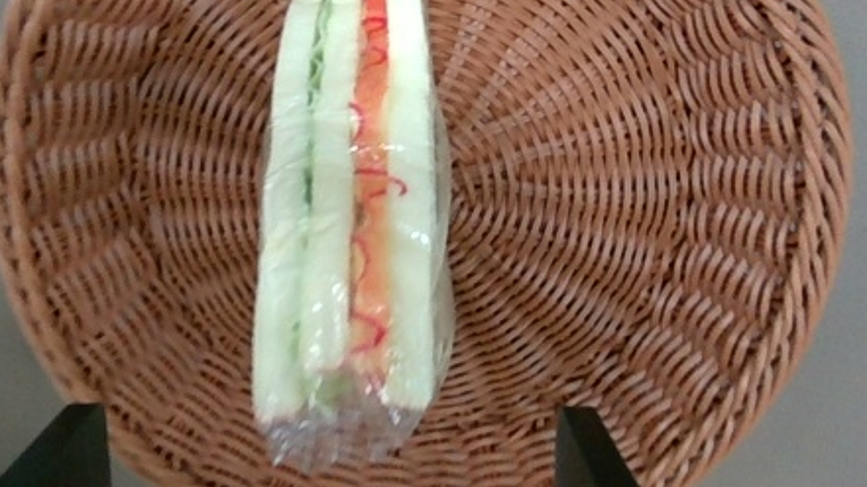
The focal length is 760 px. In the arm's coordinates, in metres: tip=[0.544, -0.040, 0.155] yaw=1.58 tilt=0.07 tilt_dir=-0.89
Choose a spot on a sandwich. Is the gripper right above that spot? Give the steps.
Sandwich: pixel (350, 218)
Spot straight below the gripper: (353, 348)
Error right in the picture ≈ -0.003 m
Error up in the picture ≈ 0.028 m
Picture right, in the arm's axes = (cos(yaw), sin(yaw)) = (cos(1.58), sin(1.58)) = (-0.009, 1.000)
Picture up, in the arm's axes = (-sin(yaw), cos(yaw)) = (-1.000, -0.009)
Move = error right * picture right + error up * picture up = -0.003 * (-0.009, 1.000) + 0.028 * (-1.000, -0.009) = (-0.028, -0.003) m
New position = tip + move = (0.544, -0.040) + (-0.028, -0.003) = (0.516, -0.043) m
Distance to move = sqrt((-0.028)^2 + (-0.003)^2) = 0.028 m
Lined up (within 0.02 m)? 0.028 >= 0.02, so no
